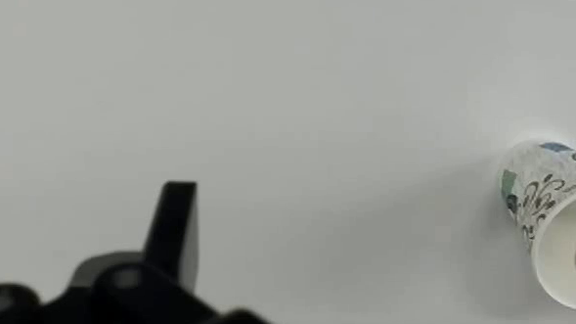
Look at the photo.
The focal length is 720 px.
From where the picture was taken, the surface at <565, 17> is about 46 centimeters away.
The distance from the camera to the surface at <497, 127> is 49 centimeters.
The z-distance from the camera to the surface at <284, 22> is 46 centimeters.
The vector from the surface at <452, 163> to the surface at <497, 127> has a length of 4 centimeters.
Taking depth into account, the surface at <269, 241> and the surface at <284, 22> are 16 centimeters apart.
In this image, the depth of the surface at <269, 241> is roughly 52 centimeters.
